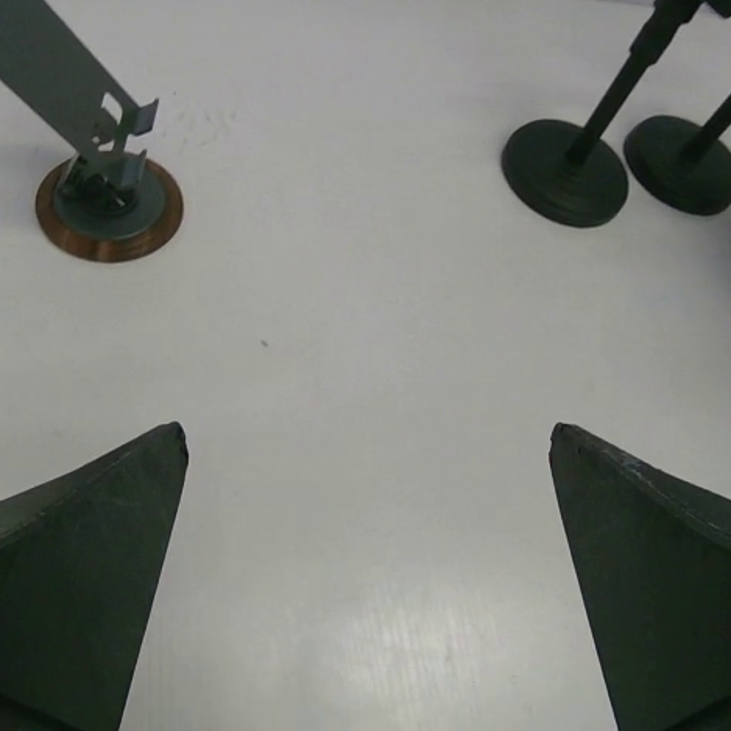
Q: lateral offset of the small round brown-rimmed disc at (109,251) from the end effector's fingertips.
a. 17.0 cm left
b. 17.0 cm right
a
if the hand moves 40 cm straight ahead, does it still fall short of the small round brown-rimmed disc at (109,251)
a. No
b. Yes
a
